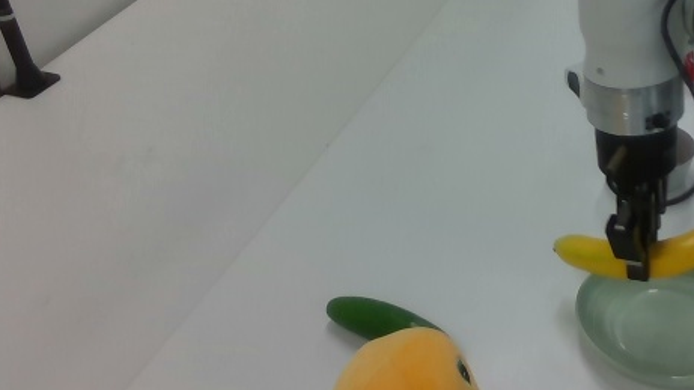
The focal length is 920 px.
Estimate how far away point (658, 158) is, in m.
0.819
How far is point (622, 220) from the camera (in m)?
0.837
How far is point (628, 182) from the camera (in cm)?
83.2
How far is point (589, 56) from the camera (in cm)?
78.8
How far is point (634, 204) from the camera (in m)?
0.838
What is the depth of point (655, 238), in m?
0.920
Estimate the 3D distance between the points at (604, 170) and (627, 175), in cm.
2.5
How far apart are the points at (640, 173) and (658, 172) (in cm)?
1.7
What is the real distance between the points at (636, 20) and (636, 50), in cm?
2.8
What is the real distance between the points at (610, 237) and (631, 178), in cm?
5.8
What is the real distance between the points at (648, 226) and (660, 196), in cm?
3.7
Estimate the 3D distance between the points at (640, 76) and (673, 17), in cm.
5.4
